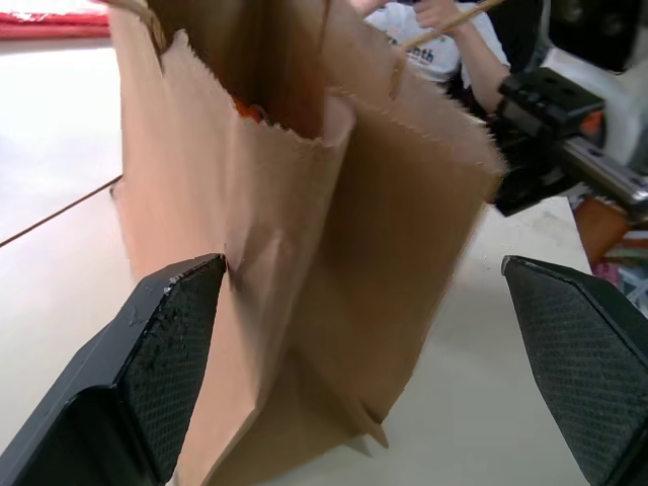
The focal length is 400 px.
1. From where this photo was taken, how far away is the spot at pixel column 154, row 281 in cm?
About 7.5 cm
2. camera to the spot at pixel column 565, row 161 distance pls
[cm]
About 16.3 cm
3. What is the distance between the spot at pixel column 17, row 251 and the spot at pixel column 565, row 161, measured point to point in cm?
About 27.6 cm
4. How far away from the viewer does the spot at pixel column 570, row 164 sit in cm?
About 16.2 cm
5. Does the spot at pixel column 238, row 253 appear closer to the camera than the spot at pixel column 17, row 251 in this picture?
Yes
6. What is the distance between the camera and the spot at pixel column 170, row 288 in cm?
About 7.2 cm
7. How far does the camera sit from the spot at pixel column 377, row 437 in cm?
About 18.8 cm
